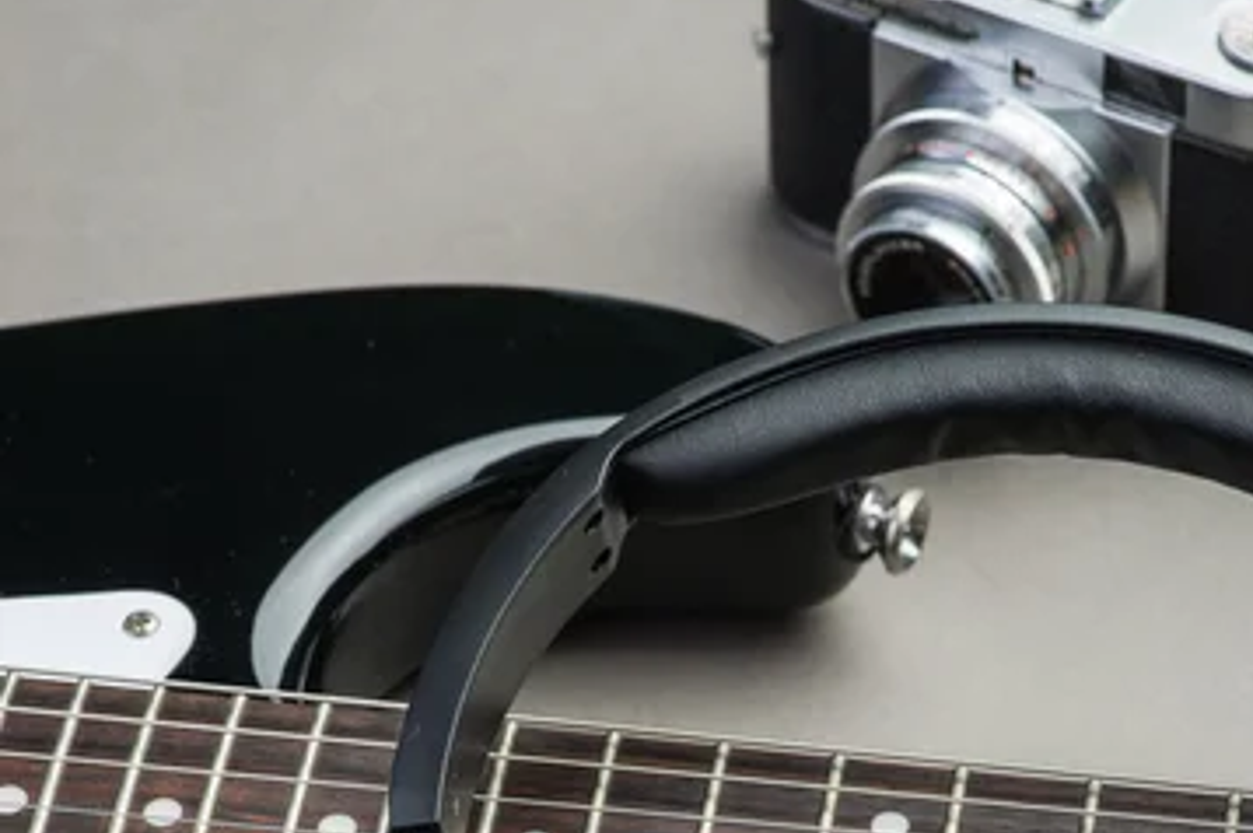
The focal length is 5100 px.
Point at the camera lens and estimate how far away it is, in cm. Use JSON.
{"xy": [985, 204], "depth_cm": 95.1}
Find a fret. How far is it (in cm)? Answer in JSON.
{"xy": [120, 817], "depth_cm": 86.7}
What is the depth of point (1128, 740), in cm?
94.4
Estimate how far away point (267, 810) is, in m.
0.863
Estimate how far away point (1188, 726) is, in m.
0.945
